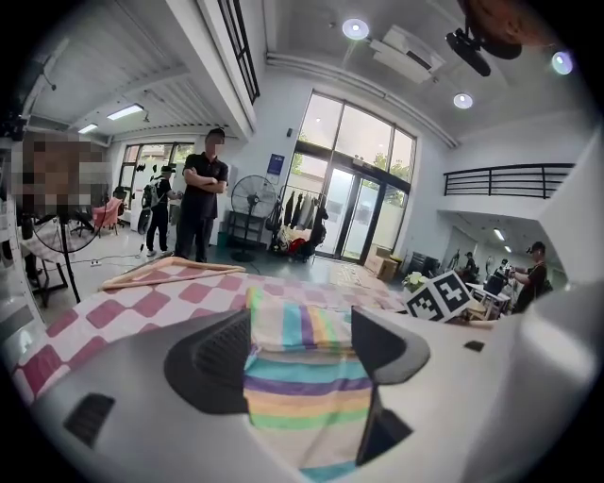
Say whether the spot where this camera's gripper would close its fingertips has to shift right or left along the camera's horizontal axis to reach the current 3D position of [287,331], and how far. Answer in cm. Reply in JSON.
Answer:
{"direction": "left", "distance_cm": 3.7}

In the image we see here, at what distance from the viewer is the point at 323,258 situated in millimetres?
3722

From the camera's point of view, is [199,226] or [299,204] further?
[299,204]

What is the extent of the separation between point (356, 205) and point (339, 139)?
1805mm

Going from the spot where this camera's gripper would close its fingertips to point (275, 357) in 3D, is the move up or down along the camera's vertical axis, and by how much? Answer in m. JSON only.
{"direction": "down", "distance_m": 0.148}

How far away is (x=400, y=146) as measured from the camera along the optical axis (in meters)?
3.392

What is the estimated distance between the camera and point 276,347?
21.0 cm

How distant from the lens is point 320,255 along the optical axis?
3.715 metres

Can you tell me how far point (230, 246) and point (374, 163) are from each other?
417.7 cm

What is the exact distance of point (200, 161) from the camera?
3.373 ft

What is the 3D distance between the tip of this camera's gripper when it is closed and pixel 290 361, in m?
0.184

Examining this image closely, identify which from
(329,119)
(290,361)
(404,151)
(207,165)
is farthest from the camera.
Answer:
(404,151)

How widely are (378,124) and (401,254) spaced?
3923 mm

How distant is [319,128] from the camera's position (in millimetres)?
3055

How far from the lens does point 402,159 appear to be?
3.477 meters

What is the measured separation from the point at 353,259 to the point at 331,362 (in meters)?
3.912

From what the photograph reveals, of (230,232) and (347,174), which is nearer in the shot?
(230,232)

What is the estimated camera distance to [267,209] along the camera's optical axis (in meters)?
2.684

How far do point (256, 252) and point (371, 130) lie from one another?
14.658 feet

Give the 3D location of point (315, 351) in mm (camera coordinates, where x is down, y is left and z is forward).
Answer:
(209, -25, 227)

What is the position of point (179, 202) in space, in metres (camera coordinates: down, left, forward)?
(-0.793, 2.555, 2.372)

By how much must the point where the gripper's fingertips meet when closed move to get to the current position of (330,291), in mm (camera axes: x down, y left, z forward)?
(137, -98, 401)

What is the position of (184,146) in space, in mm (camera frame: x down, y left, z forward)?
(-2491, 3129, 2710)

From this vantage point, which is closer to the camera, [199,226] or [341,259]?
[199,226]

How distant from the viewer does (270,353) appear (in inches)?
8.07

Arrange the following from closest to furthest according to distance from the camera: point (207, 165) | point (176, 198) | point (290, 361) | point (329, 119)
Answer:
1. point (290, 361)
2. point (207, 165)
3. point (176, 198)
4. point (329, 119)

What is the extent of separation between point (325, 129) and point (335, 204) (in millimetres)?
1978
